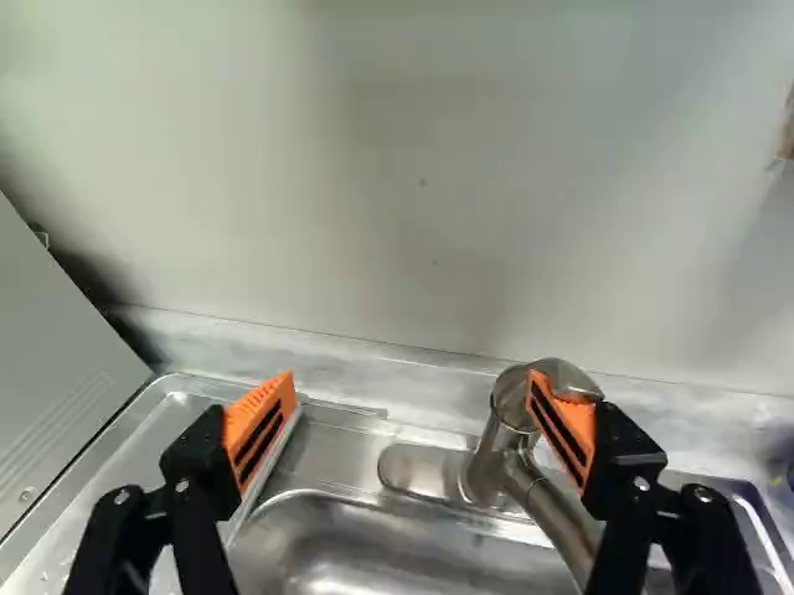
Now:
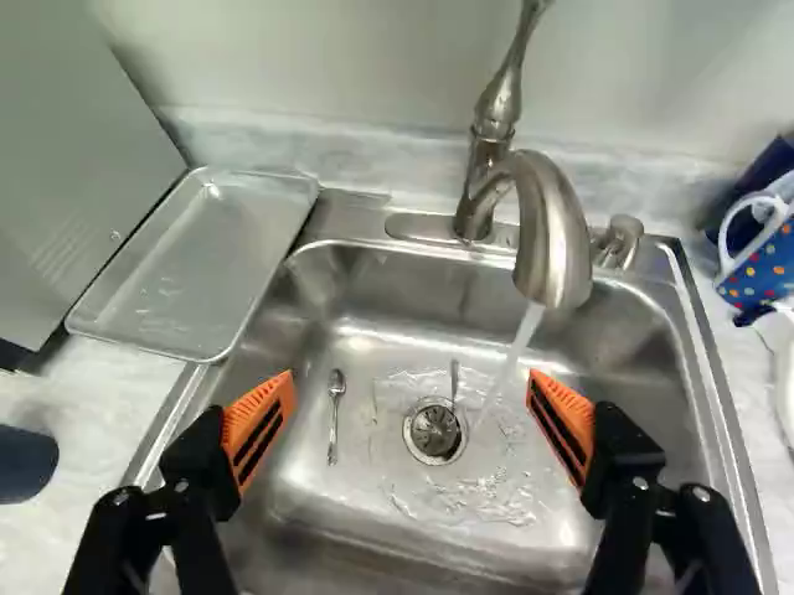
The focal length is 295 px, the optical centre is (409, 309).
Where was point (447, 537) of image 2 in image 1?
out of view
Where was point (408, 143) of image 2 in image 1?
[410, 368]
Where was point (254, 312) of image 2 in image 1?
out of view
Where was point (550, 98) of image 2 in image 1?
[577, 338]
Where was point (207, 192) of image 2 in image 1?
[170, 401]
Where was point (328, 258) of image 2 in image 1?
[302, 509]
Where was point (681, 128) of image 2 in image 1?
[740, 370]
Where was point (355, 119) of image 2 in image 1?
[350, 338]
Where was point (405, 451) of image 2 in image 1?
out of view
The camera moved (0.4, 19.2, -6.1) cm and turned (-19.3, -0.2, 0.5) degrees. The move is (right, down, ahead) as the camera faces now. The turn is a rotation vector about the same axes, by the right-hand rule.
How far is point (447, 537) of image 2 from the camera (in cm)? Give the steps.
Match in image 1: out of view, so can't triangulate
Depth ≈ 43.6 cm
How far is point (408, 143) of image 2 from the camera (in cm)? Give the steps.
Match in image 1: (410, 368)
Lens distortion: small
With the camera's turn undone = (410, 368) rotated by (19.3, 0.2, -0.5) degrees = (411, 268)
Disparity in y = 268 - 143 = 125 px
Pixels from centre = 268 - 309 = -41 px
Depth = (focal length × move down - pixels from centre × move ahead) / disparity = (295 × 19.2 - (-41) × (-6.1)) / 125 = (5664 - 250.1) / 125 = 5413.9 / 125 = 43.3 cm
